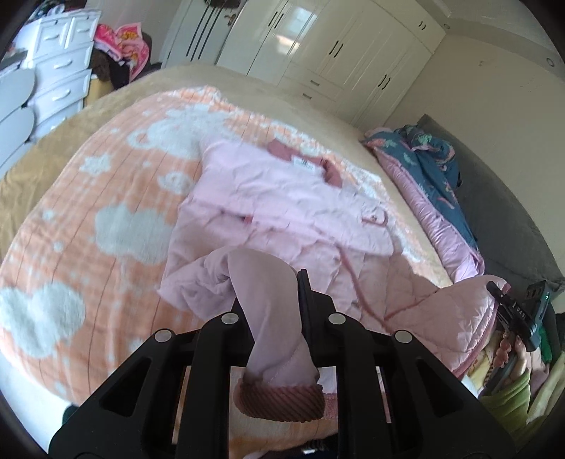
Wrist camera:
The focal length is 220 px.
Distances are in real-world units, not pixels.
Now find how far the spot at pixel [155, 325] is from the spot at pixel [353, 130].

Around 188.4 cm.

How big is the depth gap between the spot at pixel [295, 250] and the spot at pixel [155, 325]?

Around 16.1 cm.

In this picture, how far from the camera is the spot at pixel [287, 127]?

Around 77.6 cm.

Work out how far the spot at pixel [313, 227] is from the camera's viewpoint.

Around 36.2 cm.

Between the spot at pixel [318, 321] and the spot at pixel [353, 130], how much farther out is the latter?

Around 158.2 cm.

From the camera's point of view, is the spot at pixel [333, 340] more than 4 cm away?

Yes.

